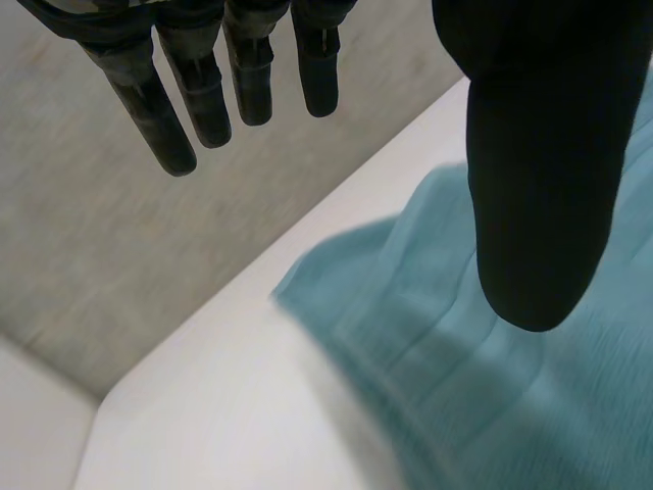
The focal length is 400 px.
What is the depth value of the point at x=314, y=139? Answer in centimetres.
Around 66.7 centimetres.
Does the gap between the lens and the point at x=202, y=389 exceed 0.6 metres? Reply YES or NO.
NO.
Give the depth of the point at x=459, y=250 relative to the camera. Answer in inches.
Around 13.3 inches.
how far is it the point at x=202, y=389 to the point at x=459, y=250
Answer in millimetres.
Around 317 millimetres.
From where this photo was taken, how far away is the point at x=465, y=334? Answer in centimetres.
Around 27.0 centimetres.
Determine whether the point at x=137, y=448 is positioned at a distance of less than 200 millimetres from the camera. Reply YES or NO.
NO.
